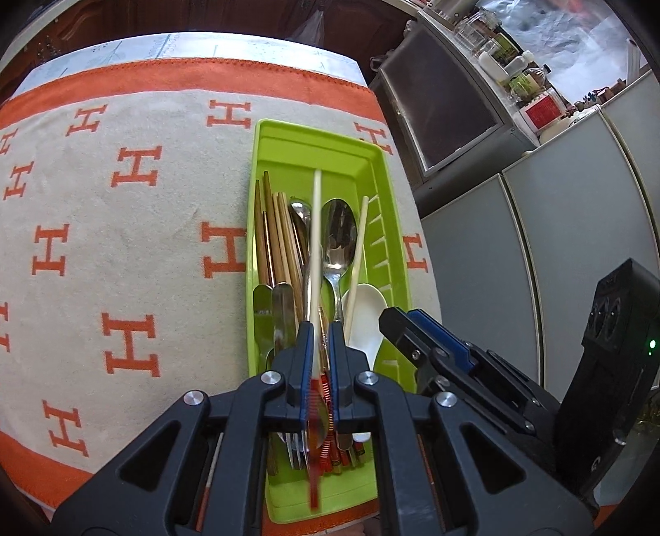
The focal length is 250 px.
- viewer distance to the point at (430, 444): 0.058 m.
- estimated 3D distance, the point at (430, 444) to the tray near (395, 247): 0.156 m.
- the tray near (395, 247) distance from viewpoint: 0.196 m.
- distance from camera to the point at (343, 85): 0.304 m.
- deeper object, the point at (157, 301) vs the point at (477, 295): The point at (477, 295).
